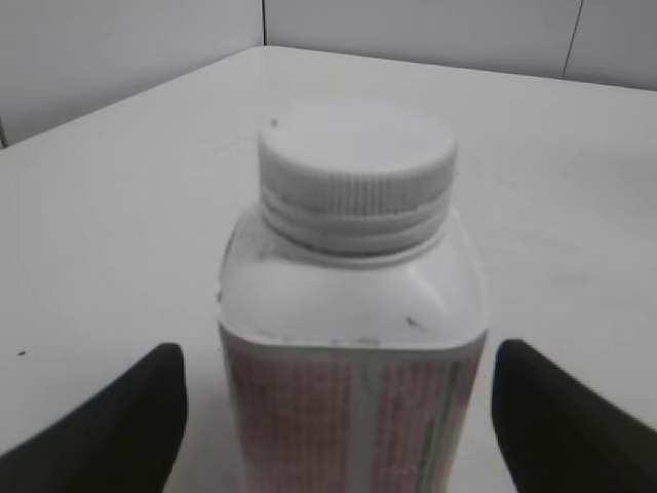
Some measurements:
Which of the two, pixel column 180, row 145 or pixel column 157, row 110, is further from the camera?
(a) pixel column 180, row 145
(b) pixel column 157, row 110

b

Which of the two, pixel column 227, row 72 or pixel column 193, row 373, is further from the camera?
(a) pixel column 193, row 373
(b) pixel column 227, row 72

b

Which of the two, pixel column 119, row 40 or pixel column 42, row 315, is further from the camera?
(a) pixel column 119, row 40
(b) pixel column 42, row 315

a

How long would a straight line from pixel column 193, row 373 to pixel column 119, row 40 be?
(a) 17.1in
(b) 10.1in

a

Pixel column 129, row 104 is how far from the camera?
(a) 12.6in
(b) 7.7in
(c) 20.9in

c

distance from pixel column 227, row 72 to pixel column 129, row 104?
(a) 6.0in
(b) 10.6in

a

